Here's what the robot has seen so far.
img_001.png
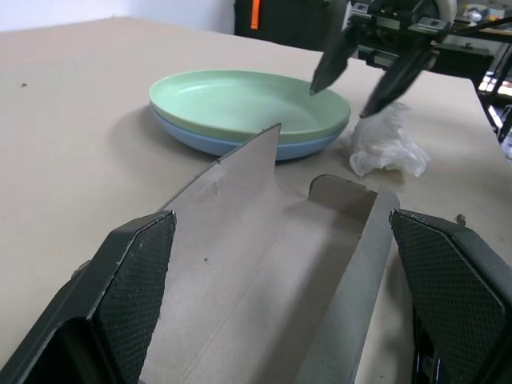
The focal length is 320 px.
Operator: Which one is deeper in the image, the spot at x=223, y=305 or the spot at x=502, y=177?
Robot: the spot at x=502, y=177
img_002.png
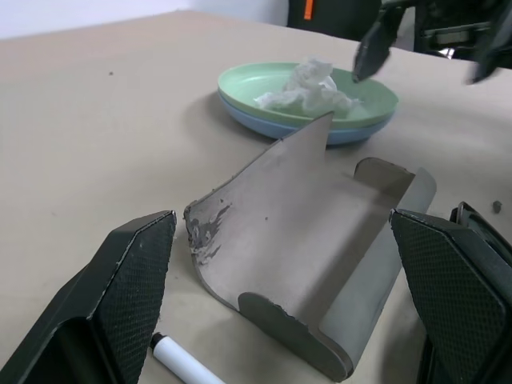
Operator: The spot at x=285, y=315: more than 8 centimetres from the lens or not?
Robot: yes
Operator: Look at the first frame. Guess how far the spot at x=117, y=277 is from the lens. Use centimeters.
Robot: 6.3 centimetres
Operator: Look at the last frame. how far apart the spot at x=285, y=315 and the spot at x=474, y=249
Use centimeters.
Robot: 8.1 centimetres
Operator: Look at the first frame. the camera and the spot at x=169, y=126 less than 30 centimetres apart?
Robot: yes
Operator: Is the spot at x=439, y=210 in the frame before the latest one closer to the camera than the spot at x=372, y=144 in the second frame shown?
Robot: yes
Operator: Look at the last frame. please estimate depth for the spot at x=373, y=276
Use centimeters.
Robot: 14.6 centimetres
